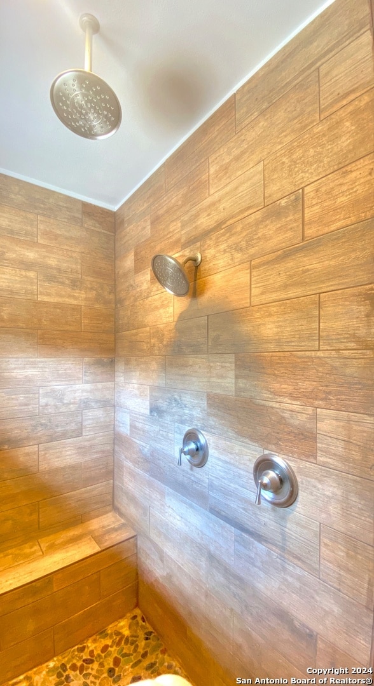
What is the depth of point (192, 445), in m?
1.132
